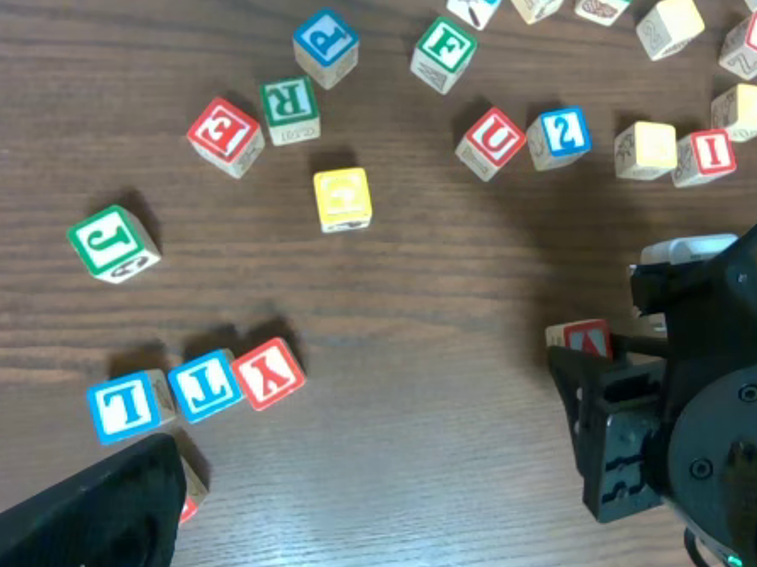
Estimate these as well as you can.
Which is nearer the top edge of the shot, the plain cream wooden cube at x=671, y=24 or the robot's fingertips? the plain cream wooden cube at x=671, y=24
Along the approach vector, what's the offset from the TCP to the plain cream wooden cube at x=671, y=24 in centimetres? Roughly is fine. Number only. 35
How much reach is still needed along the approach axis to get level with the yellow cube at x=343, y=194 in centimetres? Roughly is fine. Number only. 24
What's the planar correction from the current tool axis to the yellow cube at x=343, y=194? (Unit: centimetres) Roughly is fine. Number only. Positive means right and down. [-6, 3]
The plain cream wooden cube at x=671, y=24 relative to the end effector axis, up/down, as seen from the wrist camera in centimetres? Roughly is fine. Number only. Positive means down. -6
